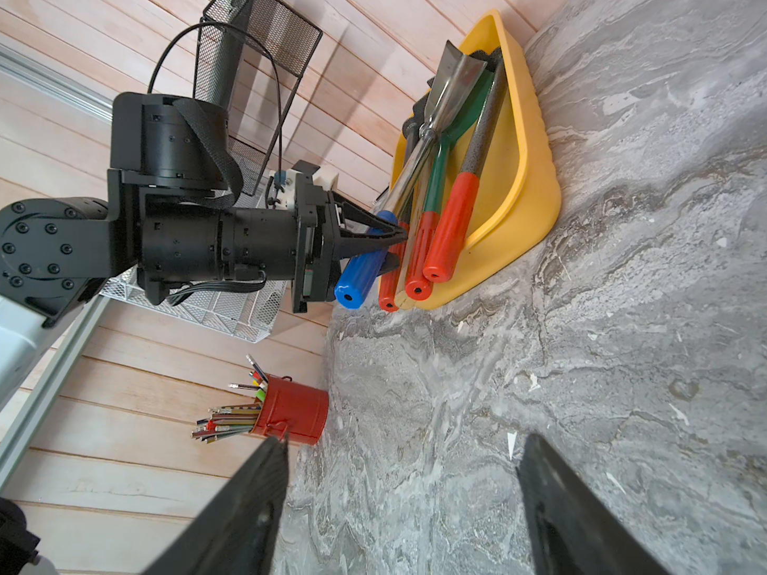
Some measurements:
Hey, is the hand aimed at the storage box located at x=531, y=174 to within about 2 inches?
no
